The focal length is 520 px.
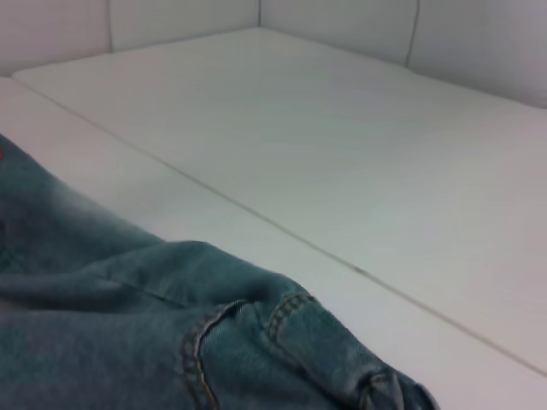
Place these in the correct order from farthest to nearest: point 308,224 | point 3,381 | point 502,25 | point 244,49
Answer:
point 244,49 → point 502,25 → point 308,224 → point 3,381

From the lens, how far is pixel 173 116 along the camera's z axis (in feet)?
2.390

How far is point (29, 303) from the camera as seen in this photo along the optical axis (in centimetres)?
38.9

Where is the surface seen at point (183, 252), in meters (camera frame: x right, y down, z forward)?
(-0.070, 0.034, 0.381)

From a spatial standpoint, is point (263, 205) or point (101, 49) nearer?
point (263, 205)

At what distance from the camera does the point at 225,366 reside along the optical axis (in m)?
0.320

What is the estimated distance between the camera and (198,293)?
1.189 ft

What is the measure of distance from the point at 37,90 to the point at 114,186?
0.329 m

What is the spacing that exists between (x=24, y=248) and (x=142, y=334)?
0.484ft

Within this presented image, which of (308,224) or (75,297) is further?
(308,224)

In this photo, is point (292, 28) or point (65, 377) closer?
point (65, 377)

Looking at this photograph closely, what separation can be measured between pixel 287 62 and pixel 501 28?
368 mm

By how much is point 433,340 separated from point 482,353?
0.035m

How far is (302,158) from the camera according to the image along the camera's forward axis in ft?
2.092

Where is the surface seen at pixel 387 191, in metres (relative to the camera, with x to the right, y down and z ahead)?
(0.121, -0.016, 0.578)

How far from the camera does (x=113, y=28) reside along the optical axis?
91.8 cm

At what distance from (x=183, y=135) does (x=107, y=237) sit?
0.955 ft

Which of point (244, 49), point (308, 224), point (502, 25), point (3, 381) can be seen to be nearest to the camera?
point (3, 381)

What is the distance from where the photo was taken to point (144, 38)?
0.971 meters

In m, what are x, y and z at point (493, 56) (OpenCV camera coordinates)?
(0.356, -0.248, 0.867)

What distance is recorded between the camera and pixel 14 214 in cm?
41.3

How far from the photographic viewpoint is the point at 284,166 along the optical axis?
0.617 metres

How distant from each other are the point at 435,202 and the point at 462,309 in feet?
0.568
